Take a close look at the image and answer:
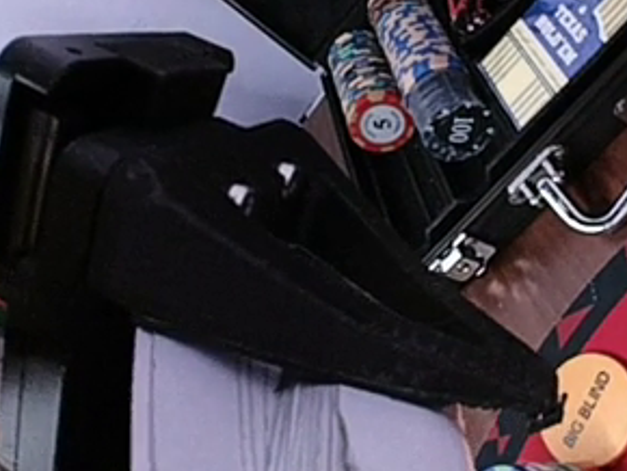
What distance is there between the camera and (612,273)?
288 millimetres

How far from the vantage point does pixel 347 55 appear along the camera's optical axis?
45.4 cm

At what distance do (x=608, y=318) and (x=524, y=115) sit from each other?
0.105m

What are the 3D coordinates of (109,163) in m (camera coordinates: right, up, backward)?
(-0.030, 0.010, -0.105)

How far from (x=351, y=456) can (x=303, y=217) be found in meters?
0.063

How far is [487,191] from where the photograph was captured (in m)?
0.321

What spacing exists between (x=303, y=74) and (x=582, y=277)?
1.207 ft

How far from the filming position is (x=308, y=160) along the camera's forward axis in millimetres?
145

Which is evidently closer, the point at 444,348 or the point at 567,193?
the point at 444,348

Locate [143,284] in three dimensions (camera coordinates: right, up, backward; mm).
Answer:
(-25, -7, -107)

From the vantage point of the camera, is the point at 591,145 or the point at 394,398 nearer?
the point at 394,398

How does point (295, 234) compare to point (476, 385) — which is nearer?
point (476, 385)

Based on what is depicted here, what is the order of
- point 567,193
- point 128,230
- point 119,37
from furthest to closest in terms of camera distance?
point 567,193 → point 119,37 → point 128,230

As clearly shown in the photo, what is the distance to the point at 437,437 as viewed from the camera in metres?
0.108

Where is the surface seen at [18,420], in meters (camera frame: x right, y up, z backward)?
(-0.053, -0.033, -0.121)

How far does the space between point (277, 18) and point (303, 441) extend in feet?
1.437

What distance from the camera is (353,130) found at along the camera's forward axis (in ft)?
1.416

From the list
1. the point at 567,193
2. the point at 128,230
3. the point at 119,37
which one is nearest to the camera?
the point at 128,230

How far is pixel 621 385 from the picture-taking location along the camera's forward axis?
0.868 ft

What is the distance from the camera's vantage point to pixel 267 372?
0.380ft

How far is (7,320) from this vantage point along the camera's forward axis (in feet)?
0.387

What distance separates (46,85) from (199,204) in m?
0.030

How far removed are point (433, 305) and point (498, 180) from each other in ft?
0.655
